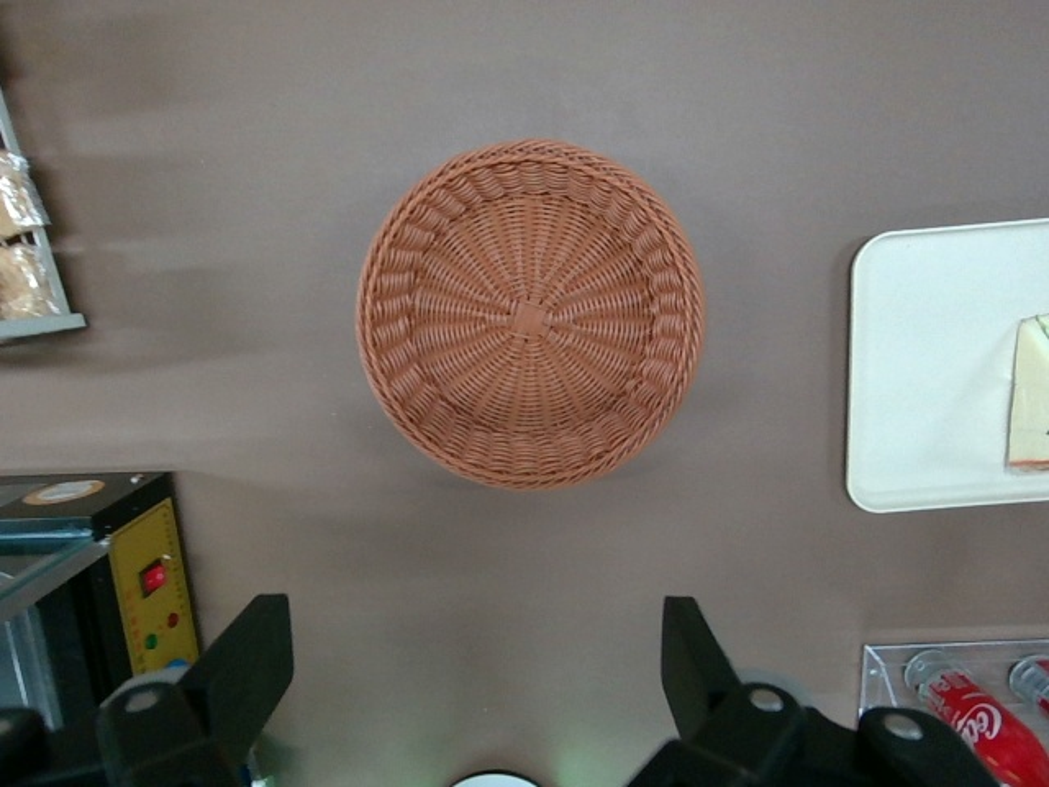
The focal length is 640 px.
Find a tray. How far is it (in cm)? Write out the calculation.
Pixel: (926, 377)
Endpoints: (946, 227), (946, 507)
Apparent span = 507 - 227 = 280 px
True span ≈ 26.6 cm
Distance from the camera = focal length × true span / apparent span = 640 × 26.6 / 280 = 60.8 cm
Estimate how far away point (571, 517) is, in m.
0.634
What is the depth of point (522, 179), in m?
0.532
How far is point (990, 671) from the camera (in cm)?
65.9
